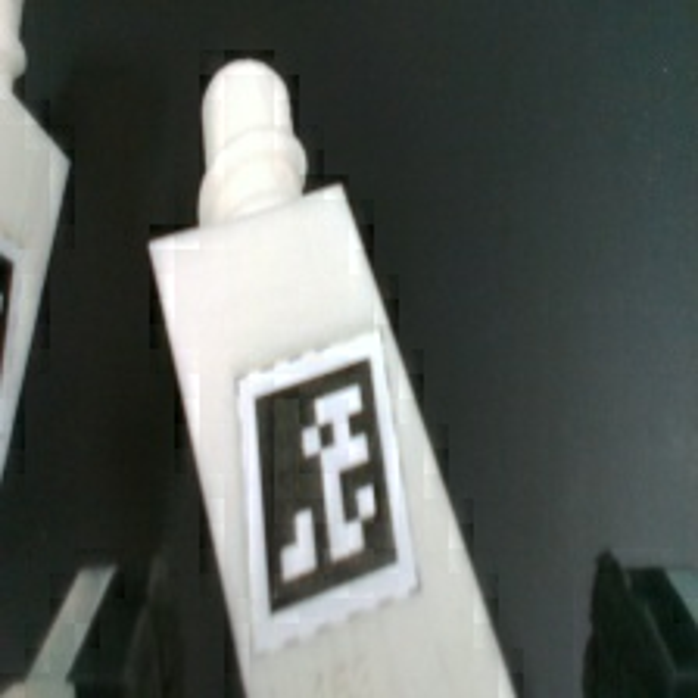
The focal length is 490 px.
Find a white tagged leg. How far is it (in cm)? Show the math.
Location: (313, 375)
Endpoints: (194, 437), (402, 371)
Apparent size = sqrt((402 - 194)^2 + (437 - 371)^2) = 218 px
True size: about 3.5 cm
Depth = focal length * true size / apparent size = 490 * 3.5 / 218 = 7.9 cm
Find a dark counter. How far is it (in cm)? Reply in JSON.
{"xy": [546, 157], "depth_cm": 13.9}
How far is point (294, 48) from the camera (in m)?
0.148
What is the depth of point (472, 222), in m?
0.133
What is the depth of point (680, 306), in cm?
12.8
